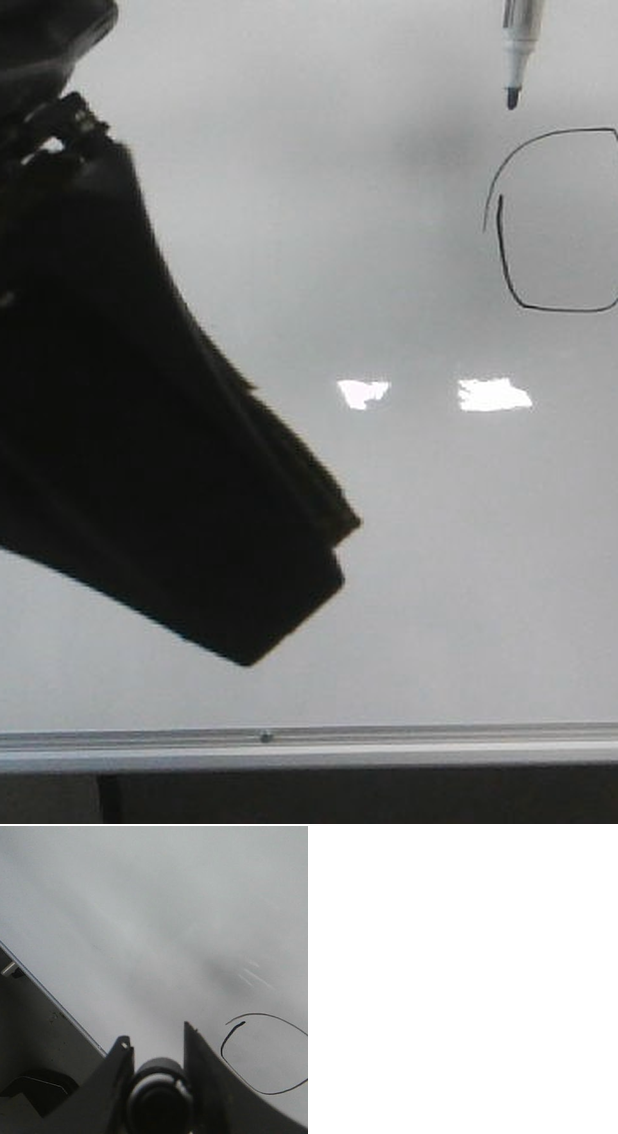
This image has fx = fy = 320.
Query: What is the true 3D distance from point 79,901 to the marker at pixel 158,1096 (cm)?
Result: 30.2cm
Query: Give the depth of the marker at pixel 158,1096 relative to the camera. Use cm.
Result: 8.2cm
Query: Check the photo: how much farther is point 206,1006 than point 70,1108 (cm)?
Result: 22.5cm
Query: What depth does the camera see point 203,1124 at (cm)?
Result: 6.4cm
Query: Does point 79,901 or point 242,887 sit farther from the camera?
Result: Point 79,901
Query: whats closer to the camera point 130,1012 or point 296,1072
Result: Point 296,1072
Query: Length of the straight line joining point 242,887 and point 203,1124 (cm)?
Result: 18.8cm
